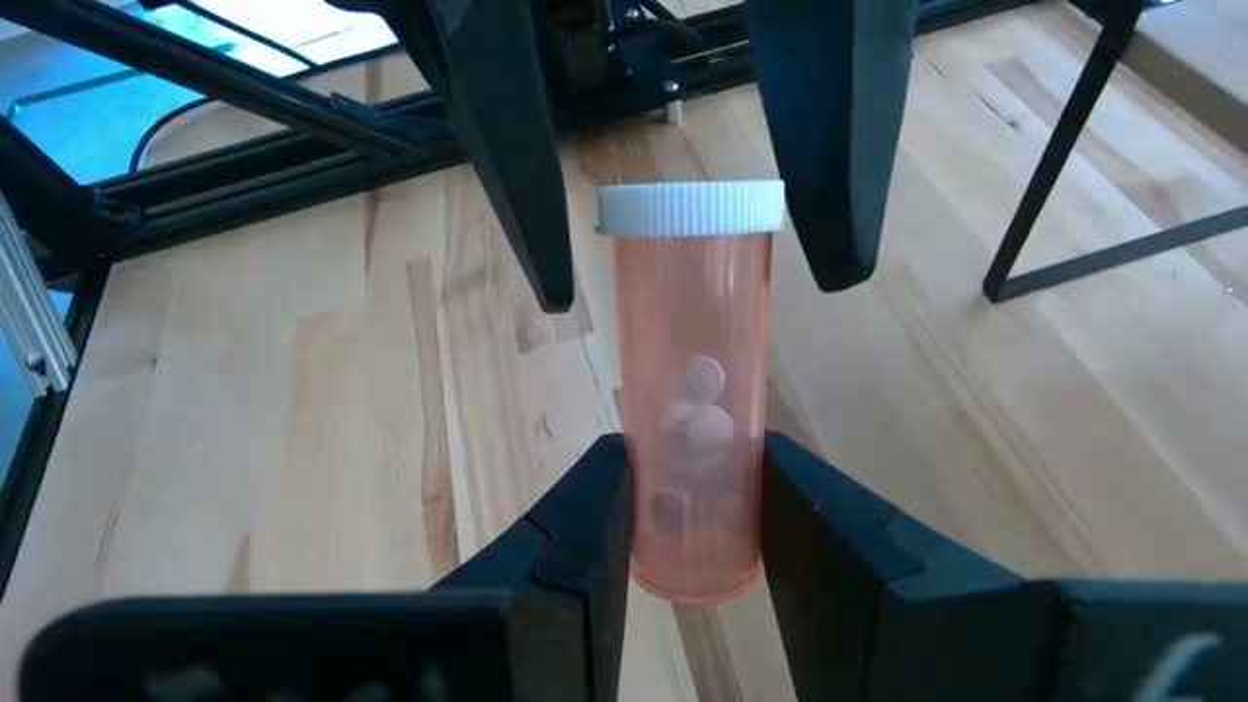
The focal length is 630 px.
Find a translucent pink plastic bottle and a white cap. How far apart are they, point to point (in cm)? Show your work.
Translucent pink plastic bottle: pixel (691, 231), depth: about 8.4 cm
White cap: pixel (722, 207), depth: about 8.3 cm
Difference across the image: about 0.5 cm
Depth difference = 8.4 - 8.3 = 0.1 cm
Total distance = sqrt(difference across the image^2 + depth difference^2) = sqrt(0.5^2 + 0.1^2) = 0.5 cm
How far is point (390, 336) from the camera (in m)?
0.369
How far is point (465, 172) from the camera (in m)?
0.445
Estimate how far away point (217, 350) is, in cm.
38.1
